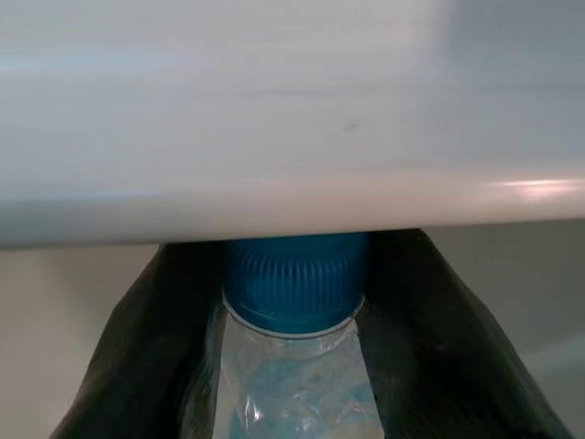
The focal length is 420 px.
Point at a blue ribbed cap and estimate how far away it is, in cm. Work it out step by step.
Pixel: (293, 281)
Opposite edges: (294, 237), (299, 333)
Size in pixels = sqrt((299 - 294)**2 + (333 - 237)**2) = 96 px
Physical size ~ 1.8 cm
Depth = focal length * physical size / size in pixels = 420 * 1.8 / 96 = 7.9 cm
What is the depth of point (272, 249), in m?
0.078
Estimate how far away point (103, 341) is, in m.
0.067
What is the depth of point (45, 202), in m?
0.088
